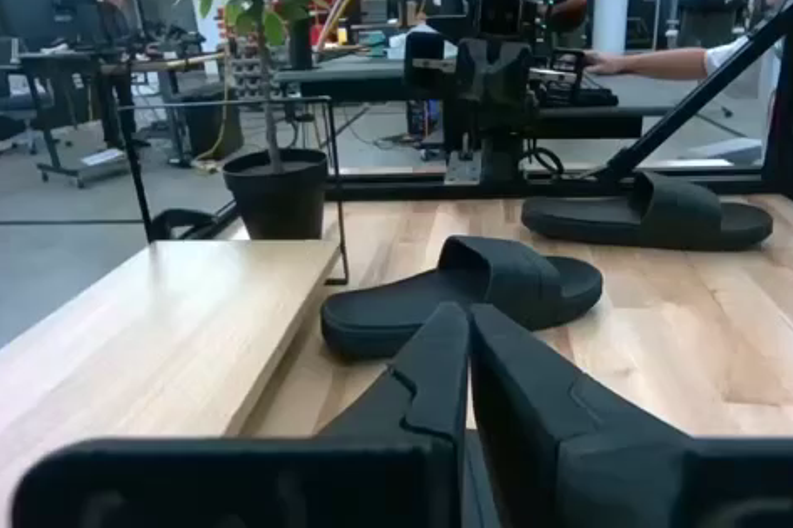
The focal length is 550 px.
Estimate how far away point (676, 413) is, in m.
0.352
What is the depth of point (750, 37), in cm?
67.6
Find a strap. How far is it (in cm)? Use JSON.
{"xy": [522, 294], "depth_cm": 41.6}
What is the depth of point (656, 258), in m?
0.561
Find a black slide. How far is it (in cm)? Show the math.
Location: (671, 217)
Endpoints: (645, 245), (650, 173)
Size in pixels = √((650 − 645)² + (245 − 173)²) = 72 px
Actual size ≈ 8.0 cm
Depth = focal length × actual size ÷ size in pixels = 550 × 8.0 ÷ 72 = 61.1 cm
